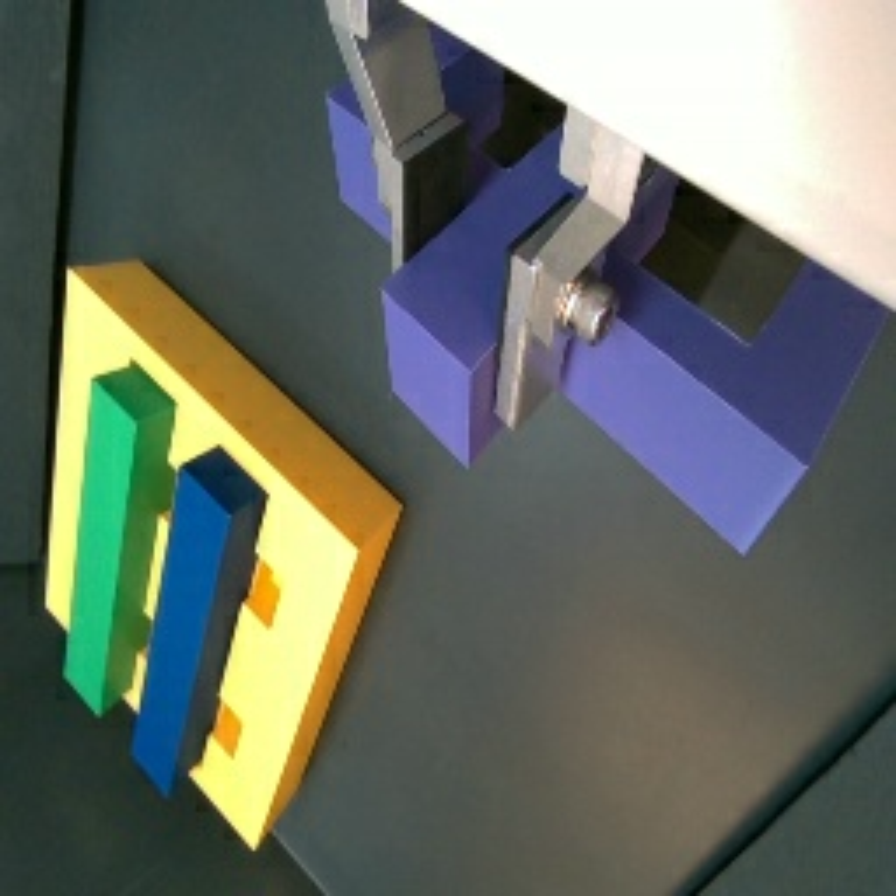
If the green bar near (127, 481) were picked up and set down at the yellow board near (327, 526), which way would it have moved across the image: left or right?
right

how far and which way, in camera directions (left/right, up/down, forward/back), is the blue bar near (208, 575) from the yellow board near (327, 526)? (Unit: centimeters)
left 6.9; down 2.2; forward 1.0

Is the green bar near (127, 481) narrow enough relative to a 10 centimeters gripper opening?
Yes

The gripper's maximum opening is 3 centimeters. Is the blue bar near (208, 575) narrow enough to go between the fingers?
No

